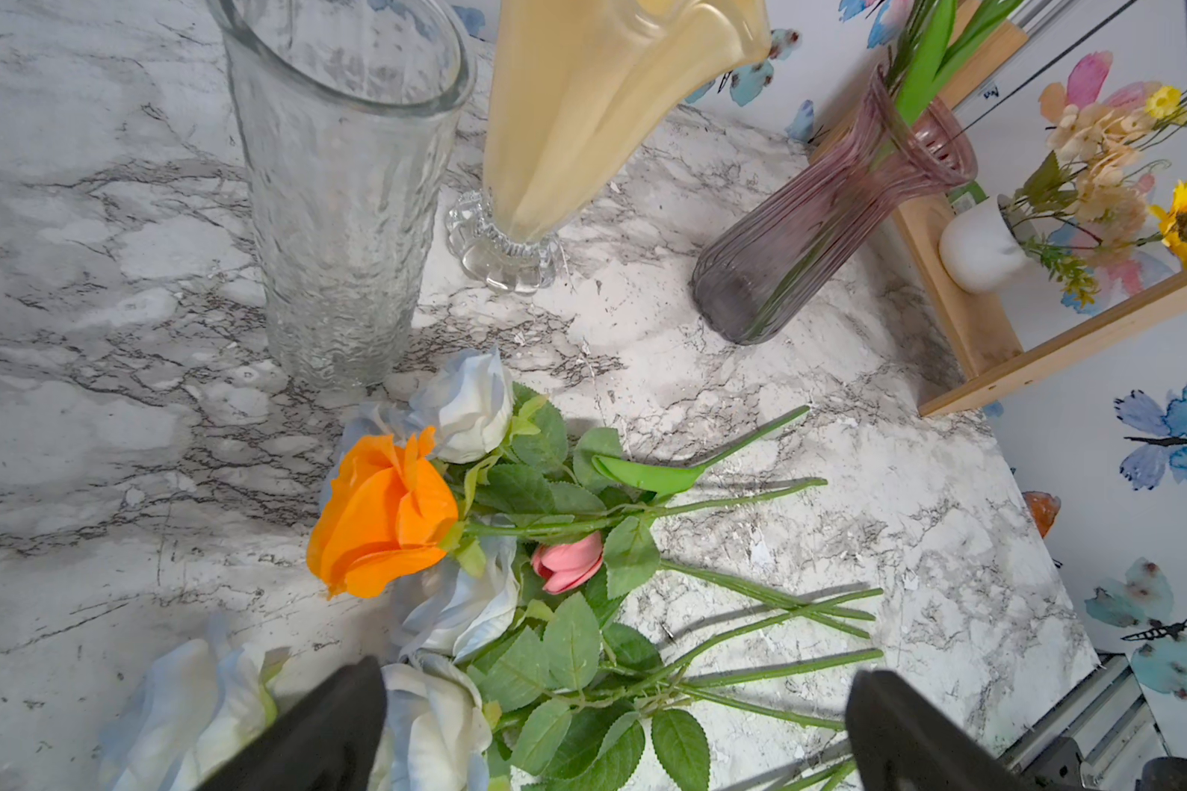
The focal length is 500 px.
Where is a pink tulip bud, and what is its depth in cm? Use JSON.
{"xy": [568, 560], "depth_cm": 25.4}
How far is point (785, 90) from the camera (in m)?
0.65
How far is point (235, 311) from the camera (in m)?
0.29
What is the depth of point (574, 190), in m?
0.29
